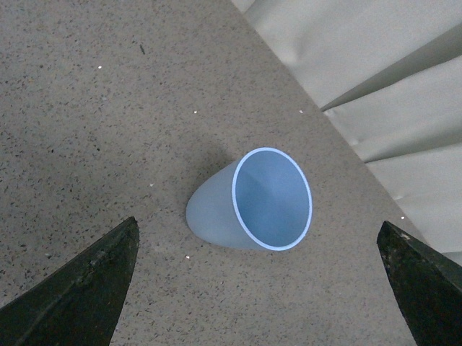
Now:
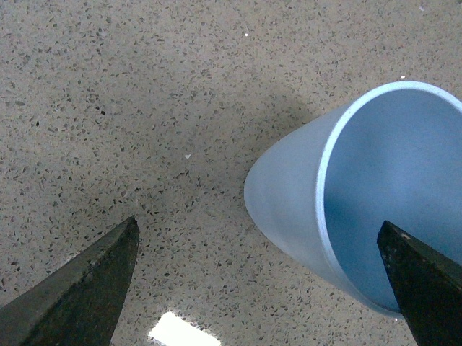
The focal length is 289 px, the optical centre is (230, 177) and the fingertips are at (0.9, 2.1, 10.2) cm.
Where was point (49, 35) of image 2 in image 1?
[68, 94]
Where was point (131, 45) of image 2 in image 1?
[121, 108]
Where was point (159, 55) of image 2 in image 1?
[139, 117]
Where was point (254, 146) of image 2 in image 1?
[194, 183]
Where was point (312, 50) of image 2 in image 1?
[235, 127]
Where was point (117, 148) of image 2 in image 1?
[105, 173]
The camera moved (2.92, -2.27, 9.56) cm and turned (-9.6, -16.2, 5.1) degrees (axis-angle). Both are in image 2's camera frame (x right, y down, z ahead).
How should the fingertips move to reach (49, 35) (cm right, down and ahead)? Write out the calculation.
In image 1: (68, 94)
Lens distortion: small
With the camera's turn undone = (68, 94) rotated by (9.6, 16.2, -5.1) degrees = (149, 62)
Shift in x = 149 - 49 = 100 px
Pixels from centre = 149 - 230 = -81 px
Depth = (focal length * move right - pixels from centre * move ahead) / shift = (289 * 2.92 - (-81) * 9.56) / 100 = (843.88 - (-774.36)) / 100 = 1618.24 / 100 = 16.2 cm
Right of the camera ≈ -10.3 cm
Down from the camera ≈ -8.1 cm
From the fingertips = (right, down, depth) - fingertips = (-10.3, -8.1, 16.2) - (0.9, 2.1, 10.2) = (-11.2, -10.2, 6.0) cm
Between the fingers? no
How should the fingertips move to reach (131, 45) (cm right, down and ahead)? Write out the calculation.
In image 1: (121, 108)
Lens distortion: small
With the camera's turn undone = (121, 108) rotated by (9.6, 16.2, -5.1) degrees = (197, 67)
Shift in x = 197 - 131 = 66 px
Pixels from centre = 197 - 230 = -33 px
Depth = (focal length * move right - pixels from centre * move ahead) / shift = (289 * 2.92 - (-33) * 9.56) / 66 = (843.88 - (-315.48)) / 66 = 1159.36 / 66 = 17.6 cm
Right of the camera = (x - centre x) * depth / focal length = (131 - 230) * 17.6 / 289 = -6.0 cm
Down from the camera = (y - centre y) * depth / focal length = (45 - 177) * 17.6 / 289 = -8.0 cm
From the fingertips = (right, down, depth) - fingertips = (-6.0, -8.0, 17.6) - (0.9, 2.1, 10.2) = (-6.9, -10.1, 7.4) cm
Between the fingers? no
